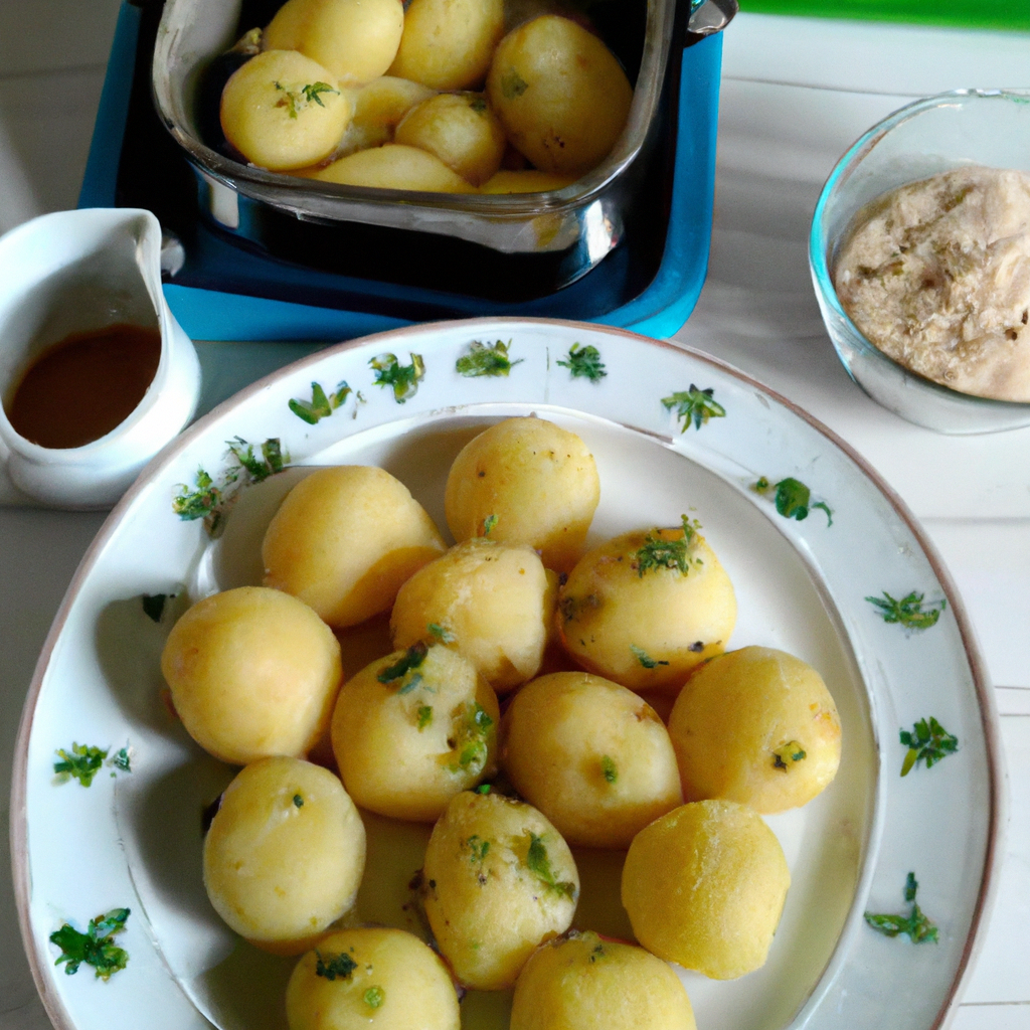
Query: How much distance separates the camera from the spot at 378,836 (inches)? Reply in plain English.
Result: Roughly 17.1 inches.
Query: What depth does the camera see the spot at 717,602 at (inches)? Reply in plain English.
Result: 17.0 inches from the camera.
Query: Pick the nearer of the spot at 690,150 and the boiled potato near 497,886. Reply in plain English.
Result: The boiled potato near 497,886 is the nearer one.
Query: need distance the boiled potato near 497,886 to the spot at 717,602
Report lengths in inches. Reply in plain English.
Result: I get 4.3 inches.
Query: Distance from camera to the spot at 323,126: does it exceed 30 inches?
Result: No.
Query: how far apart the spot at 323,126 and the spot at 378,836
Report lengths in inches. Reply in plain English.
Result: ~9.3 inches
